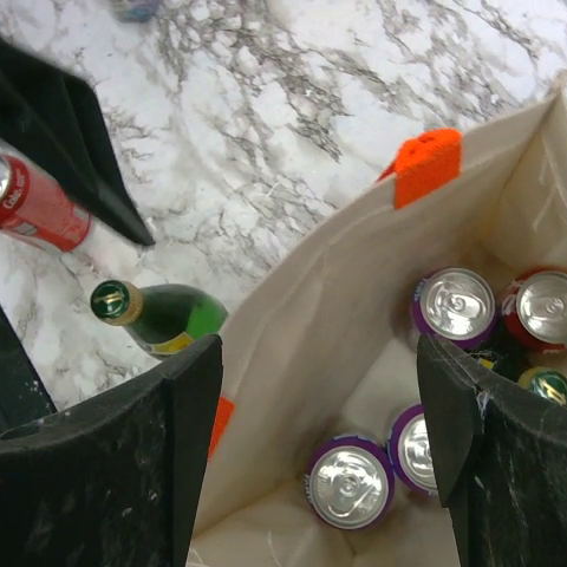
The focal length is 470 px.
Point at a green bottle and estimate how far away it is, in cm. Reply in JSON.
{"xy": [169, 315], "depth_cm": 33.4}
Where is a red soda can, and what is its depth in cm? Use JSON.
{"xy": [545, 304], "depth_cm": 34.1}
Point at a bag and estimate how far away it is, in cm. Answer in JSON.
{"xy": [500, 201], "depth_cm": 33.8}
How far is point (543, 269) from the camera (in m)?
0.351
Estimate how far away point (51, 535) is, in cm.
6.1
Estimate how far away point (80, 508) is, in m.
0.065
